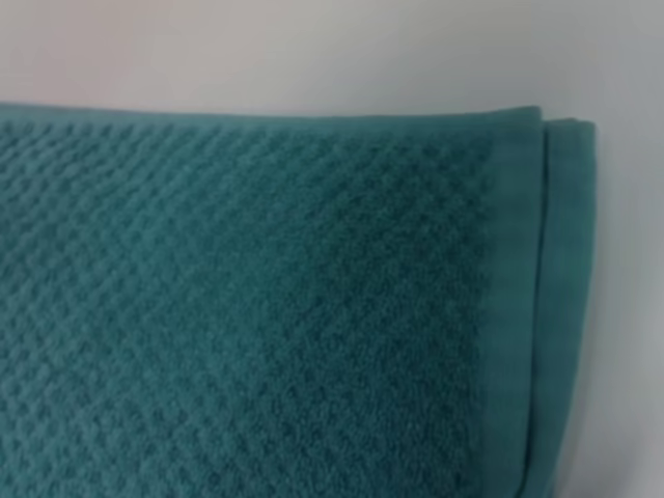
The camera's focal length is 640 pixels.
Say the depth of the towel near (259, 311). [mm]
176

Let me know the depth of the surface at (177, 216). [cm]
18.4

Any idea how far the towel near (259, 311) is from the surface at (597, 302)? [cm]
9.1

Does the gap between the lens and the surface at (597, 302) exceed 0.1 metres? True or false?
True

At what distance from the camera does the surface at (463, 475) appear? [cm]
16.6

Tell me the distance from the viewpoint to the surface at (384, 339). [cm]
17.1

